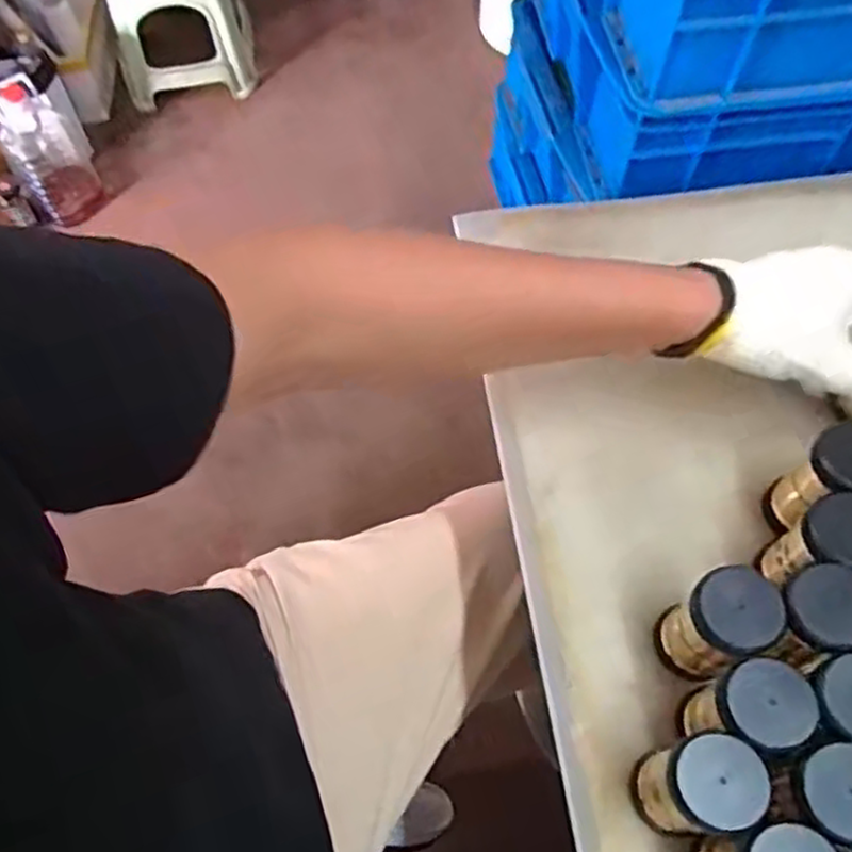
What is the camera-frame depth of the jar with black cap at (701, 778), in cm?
40.1
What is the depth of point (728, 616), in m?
0.417
